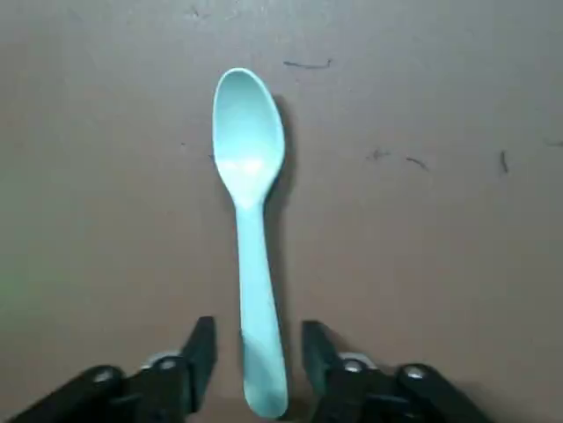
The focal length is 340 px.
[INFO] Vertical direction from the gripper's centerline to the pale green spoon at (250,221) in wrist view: Up
